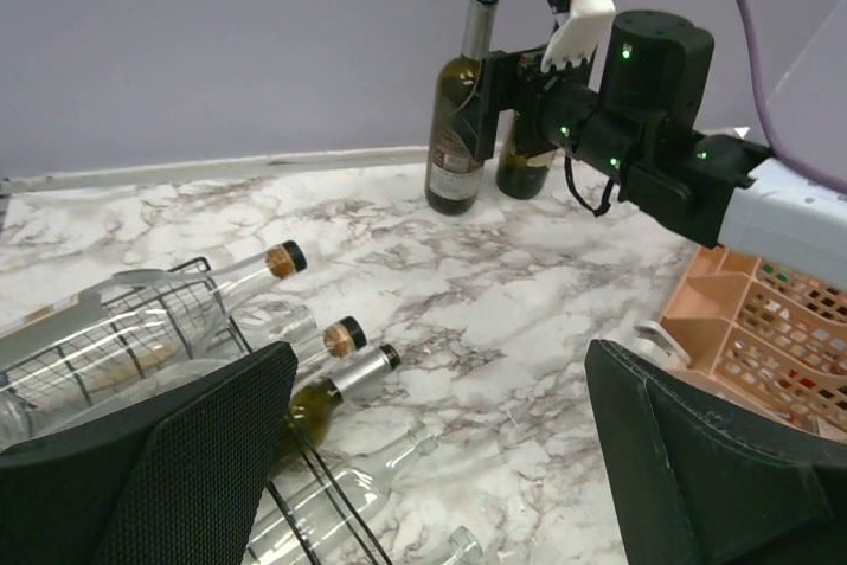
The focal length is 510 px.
the wine bottle located at (366, 475) axial distance ahead of gripper (millimeters): 89
the wine bottle located at (366, 475) lateral side vs the fingertips: left
